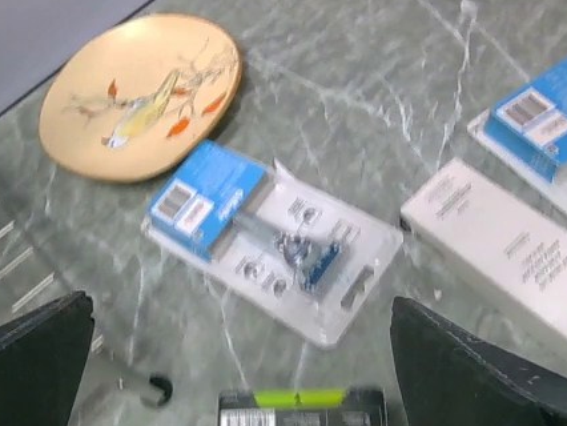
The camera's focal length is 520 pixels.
Estimate, in the real 3D scene, the distance from the blister card @ <269, 236> to the spot at <385, 289>. Reply in plain English. It comes to 9.9cm.
I need to know: is the spot at <217, 175> over 26cm from the camera? yes
In three-dimensional space, how far apart are the white box @ <542, 269> and the spot at <387, 389>? Reply in plain English. Close to 12.1cm.
What is the direct line distance between the spot at <256, 269> and the spot at <119, 72>? Reply in plain English. Approximately 27.0cm.
Compare the depth of the blister card @ <269, 236> and the white box @ <542, 269>; which is closer to the camera? Reply in plain English. The white box.
distance camera the spot at <236, 410>
Reply in plain English. About 29.4cm.
Checking: how far is the spot at <217, 175> from the spot at <236, 410>? Reply in plain English. My estimate is 19.7cm.
How far off is the spot at <489, 360> from whoever took this picture? Reply in plain English. Estimated at 9.6cm.
